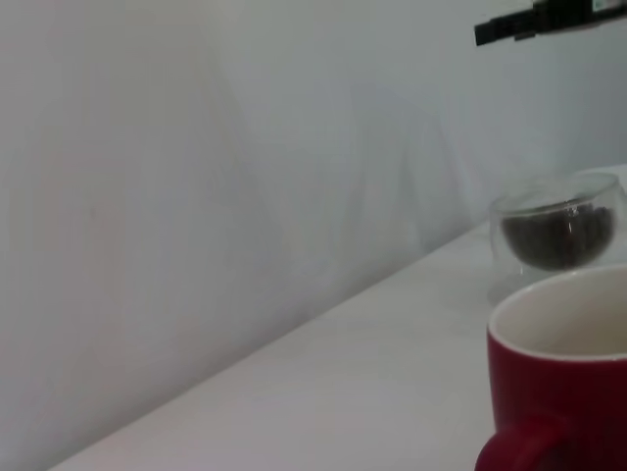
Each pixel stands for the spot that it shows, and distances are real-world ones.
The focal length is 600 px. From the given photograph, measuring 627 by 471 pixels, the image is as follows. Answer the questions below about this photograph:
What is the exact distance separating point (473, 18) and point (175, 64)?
0.427 metres

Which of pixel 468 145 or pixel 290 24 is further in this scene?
pixel 468 145

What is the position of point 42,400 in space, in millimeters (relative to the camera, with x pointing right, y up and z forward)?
(-205, -127, 469)

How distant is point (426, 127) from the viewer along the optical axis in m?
0.729

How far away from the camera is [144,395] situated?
52.2 cm

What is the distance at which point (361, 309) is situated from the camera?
62.1 centimetres

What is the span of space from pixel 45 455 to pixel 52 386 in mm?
55

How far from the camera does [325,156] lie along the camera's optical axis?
2.088 ft

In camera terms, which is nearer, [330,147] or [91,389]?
[91,389]

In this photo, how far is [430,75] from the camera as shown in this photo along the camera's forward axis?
2.386 ft

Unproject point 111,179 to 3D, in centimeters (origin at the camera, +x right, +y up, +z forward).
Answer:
(-16.2, 4.9, 49.6)

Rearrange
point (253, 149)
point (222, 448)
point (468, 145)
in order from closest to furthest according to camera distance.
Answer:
1. point (222, 448)
2. point (253, 149)
3. point (468, 145)

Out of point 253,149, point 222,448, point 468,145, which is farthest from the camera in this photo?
point 468,145

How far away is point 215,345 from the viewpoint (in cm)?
56.3

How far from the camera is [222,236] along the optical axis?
0.564 metres

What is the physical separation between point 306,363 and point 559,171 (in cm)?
58.3

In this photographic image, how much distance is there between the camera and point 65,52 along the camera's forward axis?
471 millimetres

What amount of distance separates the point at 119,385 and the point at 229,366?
0.109m

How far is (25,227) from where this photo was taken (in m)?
0.456

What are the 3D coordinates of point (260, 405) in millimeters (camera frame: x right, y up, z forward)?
(-38, -136, 485)

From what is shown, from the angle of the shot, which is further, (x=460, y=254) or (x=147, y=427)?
(x=460, y=254)

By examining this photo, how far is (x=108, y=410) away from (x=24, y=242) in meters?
0.155

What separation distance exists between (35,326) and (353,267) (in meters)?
0.333
